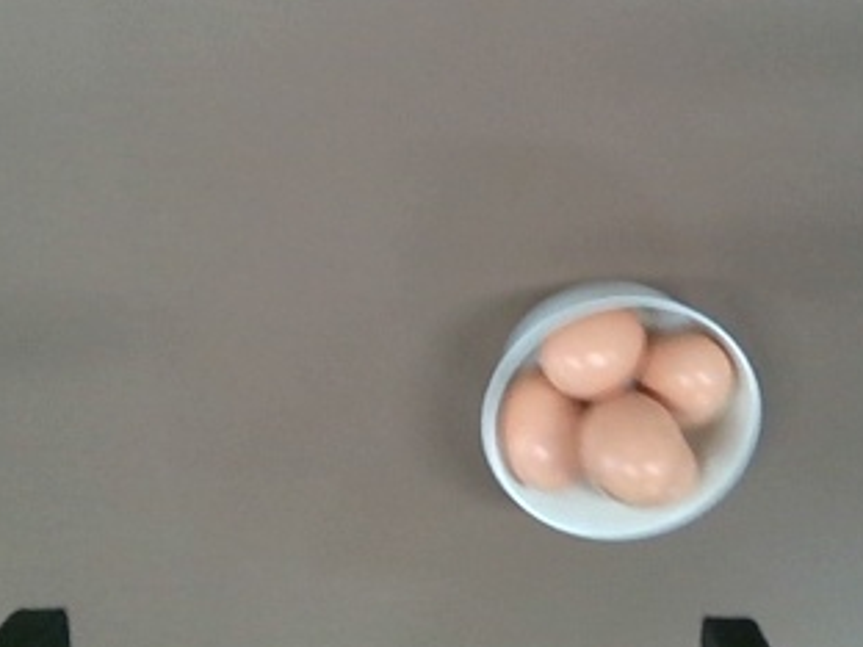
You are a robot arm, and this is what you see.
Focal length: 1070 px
Prompt: If a spotlight crossed the photo starting at the right edge, would it light the bowl at pixel (579,510) after or before lighting the centre?
Response: before

Prompt: Which half of the frame is the better place to drop a tool that must not touch the brown egg at pixel (640,460), left or right?
Response: left

